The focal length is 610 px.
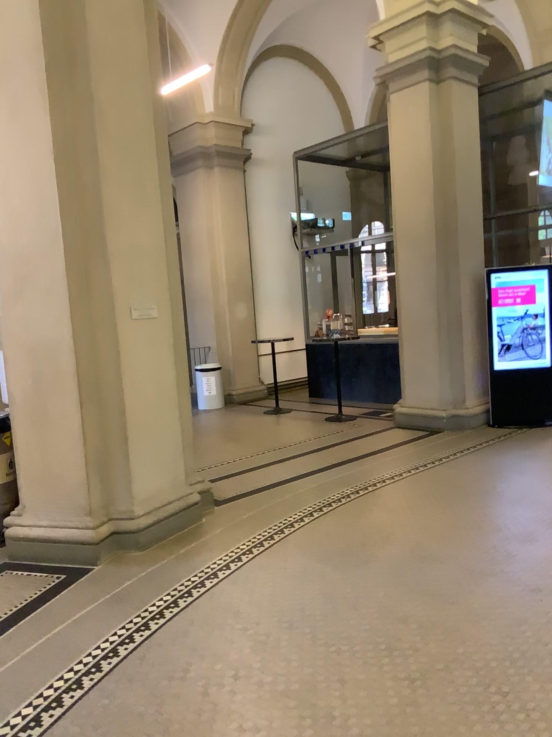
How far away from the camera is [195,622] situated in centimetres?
306

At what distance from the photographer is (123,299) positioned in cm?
411

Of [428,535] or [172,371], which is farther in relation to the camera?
[172,371]

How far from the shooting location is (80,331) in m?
3.93

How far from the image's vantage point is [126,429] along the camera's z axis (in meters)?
4.13

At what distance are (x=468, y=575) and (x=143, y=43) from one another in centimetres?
404

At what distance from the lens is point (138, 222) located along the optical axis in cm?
422

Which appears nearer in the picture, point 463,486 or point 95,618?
point 95,618

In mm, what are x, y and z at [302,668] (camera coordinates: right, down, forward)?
(116, 1314, 2617)

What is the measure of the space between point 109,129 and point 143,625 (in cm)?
303

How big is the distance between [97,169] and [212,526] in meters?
2.56

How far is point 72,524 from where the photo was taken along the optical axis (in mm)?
4008

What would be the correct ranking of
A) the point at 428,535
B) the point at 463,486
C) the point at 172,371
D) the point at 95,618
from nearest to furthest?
the point at 95,618
the point at 428,535
the point at 172,371
the point at 463,486

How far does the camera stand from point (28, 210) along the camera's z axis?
3916 mm

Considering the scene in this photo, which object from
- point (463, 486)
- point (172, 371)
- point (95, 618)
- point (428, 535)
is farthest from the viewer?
point (463, 486)

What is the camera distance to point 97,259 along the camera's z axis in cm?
397

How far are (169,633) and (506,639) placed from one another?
156cm

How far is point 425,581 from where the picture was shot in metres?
3.32

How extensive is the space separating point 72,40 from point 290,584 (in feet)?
11.6

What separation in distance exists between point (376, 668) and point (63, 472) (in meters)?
2.37

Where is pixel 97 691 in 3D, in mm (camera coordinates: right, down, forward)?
(-742, 1384, 2564)

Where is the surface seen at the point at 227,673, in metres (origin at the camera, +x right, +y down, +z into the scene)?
(-0.20, 1.34, 2.62)
